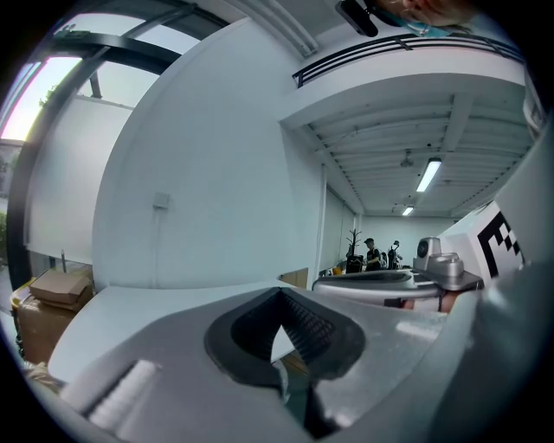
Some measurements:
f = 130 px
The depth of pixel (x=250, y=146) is 38.9 inches.
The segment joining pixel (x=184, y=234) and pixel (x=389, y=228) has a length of 197.8 inches.
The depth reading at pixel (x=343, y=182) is 98.9 inches.
